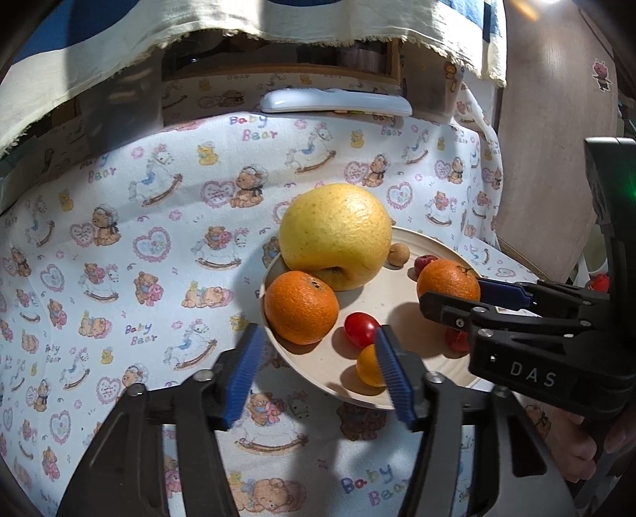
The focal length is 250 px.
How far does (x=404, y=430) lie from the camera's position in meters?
0.12

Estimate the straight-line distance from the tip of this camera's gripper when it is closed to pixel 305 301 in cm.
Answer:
2.2

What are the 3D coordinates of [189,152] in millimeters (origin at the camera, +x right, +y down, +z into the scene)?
(-95, -85, 150)

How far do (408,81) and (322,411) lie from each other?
0.36 metres

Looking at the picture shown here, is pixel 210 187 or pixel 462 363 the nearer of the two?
pixel 462 363

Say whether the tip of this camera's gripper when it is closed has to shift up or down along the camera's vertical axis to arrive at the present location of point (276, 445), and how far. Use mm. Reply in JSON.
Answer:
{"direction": "down", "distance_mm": 70}

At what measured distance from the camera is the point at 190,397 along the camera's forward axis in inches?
2.37

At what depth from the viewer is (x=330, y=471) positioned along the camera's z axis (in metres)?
0.10

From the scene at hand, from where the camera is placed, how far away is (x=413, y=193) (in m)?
0.27

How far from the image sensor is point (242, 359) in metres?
0.08

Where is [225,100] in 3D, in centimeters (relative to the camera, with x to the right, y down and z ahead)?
(-10.3, -18.5, 21.4)

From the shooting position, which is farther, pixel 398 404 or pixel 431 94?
pixel 431 94

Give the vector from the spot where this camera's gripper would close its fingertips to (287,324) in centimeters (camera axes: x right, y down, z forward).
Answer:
(-1.7, 0.1, 1.4)

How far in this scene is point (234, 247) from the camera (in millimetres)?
215

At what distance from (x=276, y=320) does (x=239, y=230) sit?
3.92 inches

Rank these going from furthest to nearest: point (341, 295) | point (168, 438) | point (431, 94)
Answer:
point (431, 94) → point (341, 295) → point (168, 438)

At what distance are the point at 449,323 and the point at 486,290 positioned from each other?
0.06 metres

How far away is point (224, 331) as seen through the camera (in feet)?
0.59

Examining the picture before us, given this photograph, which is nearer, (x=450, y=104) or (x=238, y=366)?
(x=238, y=366)

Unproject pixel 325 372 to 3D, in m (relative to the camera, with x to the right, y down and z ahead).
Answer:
(0.005, 0.069, 0.147)

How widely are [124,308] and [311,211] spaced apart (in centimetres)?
19.9

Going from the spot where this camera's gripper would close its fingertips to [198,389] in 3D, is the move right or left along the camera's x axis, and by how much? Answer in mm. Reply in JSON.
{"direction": "left", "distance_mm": 38}

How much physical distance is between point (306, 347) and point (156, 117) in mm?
229

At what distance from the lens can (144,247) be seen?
17.2cm

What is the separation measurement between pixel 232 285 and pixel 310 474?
0.17 m

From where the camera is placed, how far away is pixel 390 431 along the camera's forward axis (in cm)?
11.9

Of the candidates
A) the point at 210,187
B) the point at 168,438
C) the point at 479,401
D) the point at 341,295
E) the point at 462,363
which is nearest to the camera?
the point at 479,401
